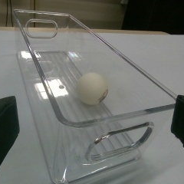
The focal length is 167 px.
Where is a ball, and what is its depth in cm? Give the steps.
Position in the image: (92, 89)
Edge pixels: (92, 72), (92, 105)
Span in pixels = 105 - 72 = 33 px
Physical span ≈ 4.0 cm
Distance = focal length · physical span / span in pixels = 167 · 4.0 / 33 = 20.2 cm
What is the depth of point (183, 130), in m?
0.073
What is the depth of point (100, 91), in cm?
19.7
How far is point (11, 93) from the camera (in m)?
0.220
